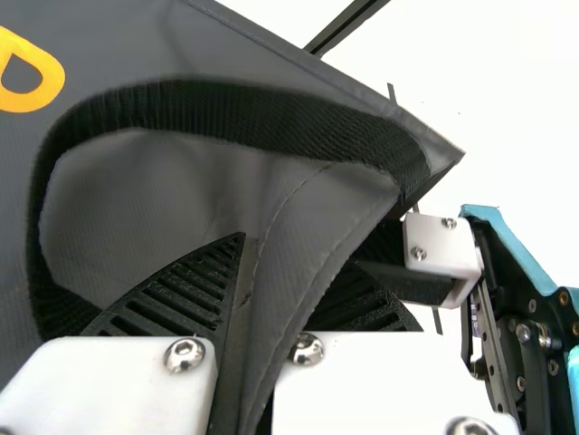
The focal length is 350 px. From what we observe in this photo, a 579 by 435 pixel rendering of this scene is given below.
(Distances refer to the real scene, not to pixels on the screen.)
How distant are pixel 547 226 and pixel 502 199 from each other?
0.324ft

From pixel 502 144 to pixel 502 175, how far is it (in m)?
0.065

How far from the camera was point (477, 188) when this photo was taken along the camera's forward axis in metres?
0.716

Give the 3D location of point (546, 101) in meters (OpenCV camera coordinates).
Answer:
(0.490, -0.209, 0.664)

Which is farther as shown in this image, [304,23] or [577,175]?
[577,175]

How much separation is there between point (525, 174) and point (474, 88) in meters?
0.204

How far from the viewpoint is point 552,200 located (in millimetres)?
665

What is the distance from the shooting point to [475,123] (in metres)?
0.772

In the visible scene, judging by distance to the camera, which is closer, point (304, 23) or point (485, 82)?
point (304, 23)

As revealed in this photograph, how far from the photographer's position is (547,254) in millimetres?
674

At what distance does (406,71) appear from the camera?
0.573 m

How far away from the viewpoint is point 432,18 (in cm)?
47.0

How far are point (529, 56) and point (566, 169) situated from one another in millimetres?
224

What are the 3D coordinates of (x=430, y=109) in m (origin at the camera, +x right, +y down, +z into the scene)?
(0.267, -0.195, 0.668)

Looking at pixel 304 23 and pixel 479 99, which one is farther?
pixel 479 99

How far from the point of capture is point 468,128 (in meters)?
0.748

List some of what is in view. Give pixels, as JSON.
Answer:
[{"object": "yellow letter", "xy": [45, 85]}]

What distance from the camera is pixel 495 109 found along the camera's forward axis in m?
0.744
